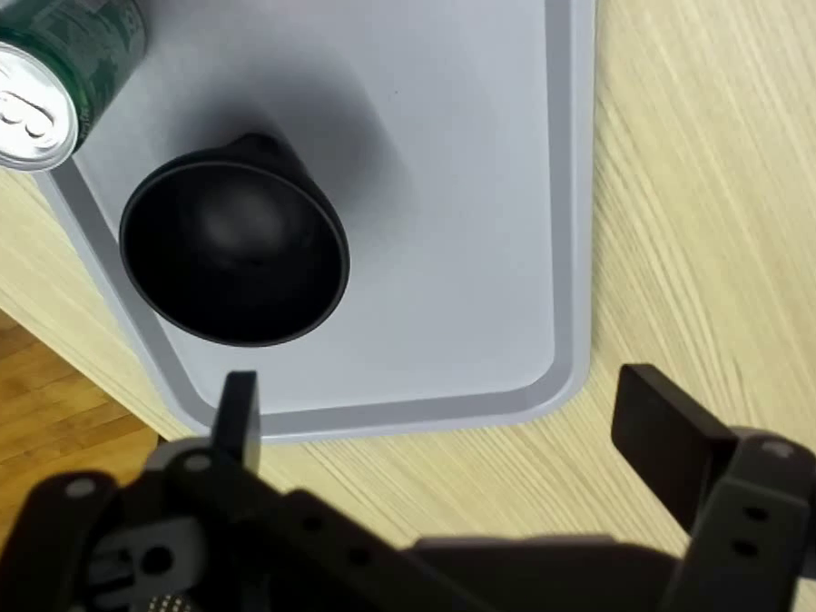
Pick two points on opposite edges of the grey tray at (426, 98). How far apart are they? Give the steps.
Actual size: about 30.9 cm
Edges: (59, 219), (590, 219)
Size in the image = 590 - 59 = 531 px
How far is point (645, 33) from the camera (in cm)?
31.7
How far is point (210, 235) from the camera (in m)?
0.392
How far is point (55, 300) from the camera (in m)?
0.468
